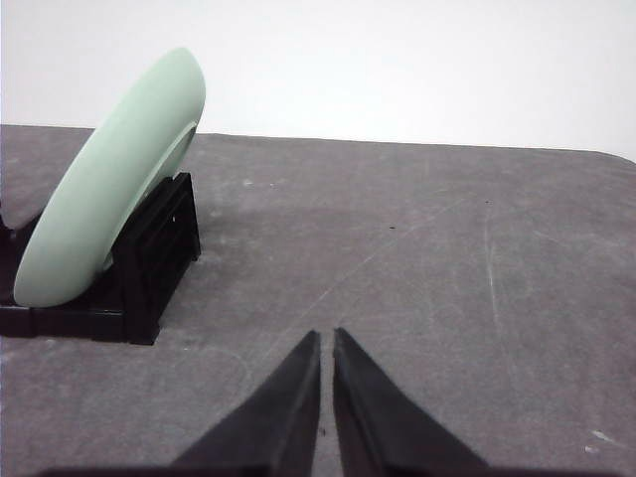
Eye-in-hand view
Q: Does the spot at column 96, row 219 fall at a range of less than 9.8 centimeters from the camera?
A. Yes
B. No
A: B. No
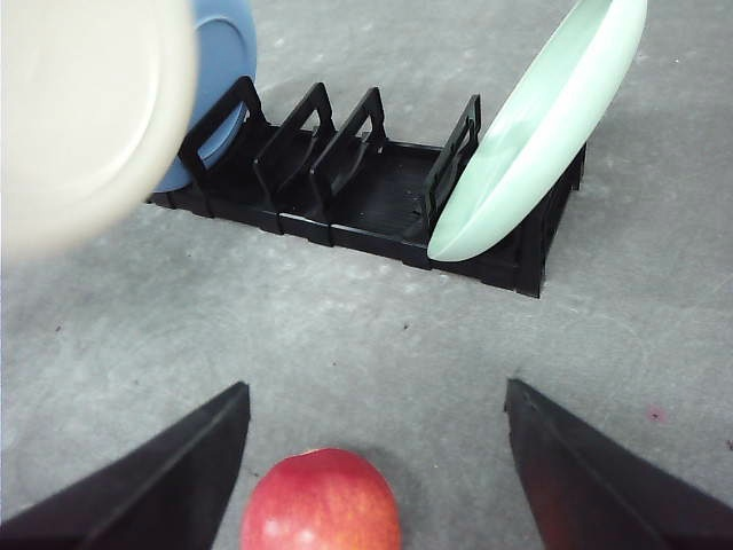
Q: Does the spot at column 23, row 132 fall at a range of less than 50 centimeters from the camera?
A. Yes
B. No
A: A. Yes
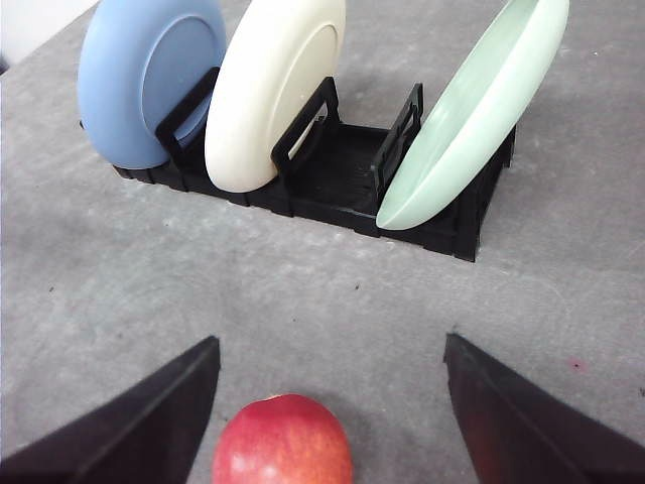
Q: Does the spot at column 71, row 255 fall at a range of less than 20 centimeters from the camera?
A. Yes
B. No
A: B. No
